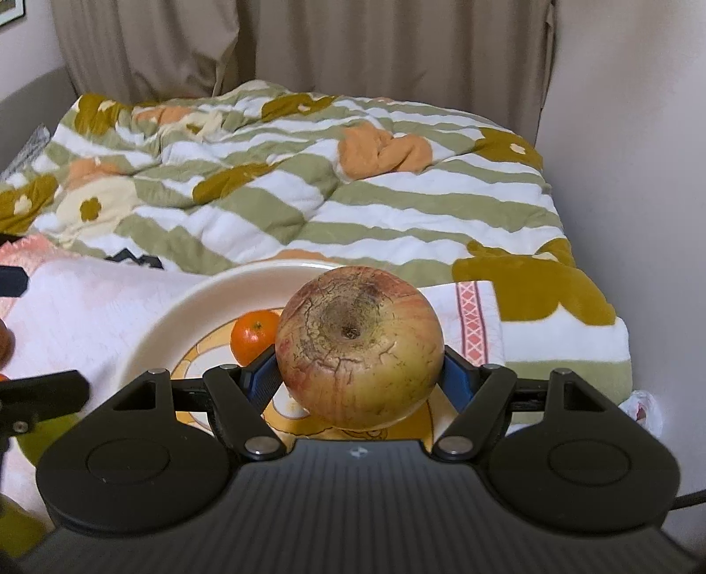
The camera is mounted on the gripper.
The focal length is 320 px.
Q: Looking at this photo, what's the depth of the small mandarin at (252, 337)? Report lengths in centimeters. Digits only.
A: 17.2
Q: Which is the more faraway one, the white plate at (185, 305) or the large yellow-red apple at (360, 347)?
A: white plate
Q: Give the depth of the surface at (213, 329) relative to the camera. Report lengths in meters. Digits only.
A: 0.201
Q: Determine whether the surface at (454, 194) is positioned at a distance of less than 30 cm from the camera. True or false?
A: False.
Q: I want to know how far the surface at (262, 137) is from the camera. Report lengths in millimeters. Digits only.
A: 786
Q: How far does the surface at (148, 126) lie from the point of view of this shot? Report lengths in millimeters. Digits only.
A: 806
